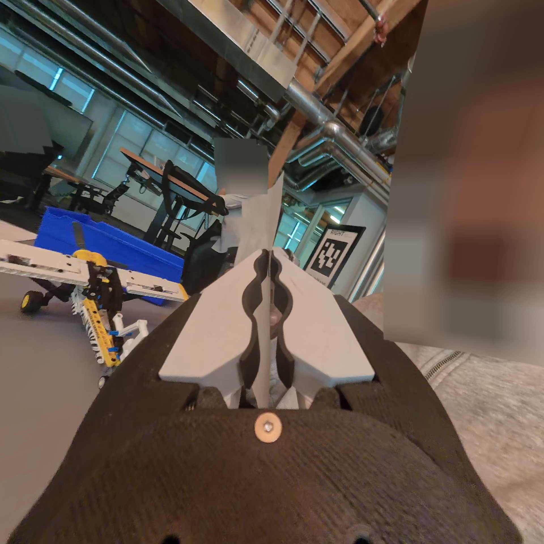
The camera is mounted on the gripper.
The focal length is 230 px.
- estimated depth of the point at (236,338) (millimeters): 75
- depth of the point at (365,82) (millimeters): 2675
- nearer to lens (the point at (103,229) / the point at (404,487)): point at (404,487)
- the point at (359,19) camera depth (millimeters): 2212
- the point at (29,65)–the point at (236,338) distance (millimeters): 8032
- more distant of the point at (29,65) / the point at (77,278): point at (29,65)
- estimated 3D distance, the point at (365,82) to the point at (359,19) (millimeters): 572
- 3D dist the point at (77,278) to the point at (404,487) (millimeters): 362
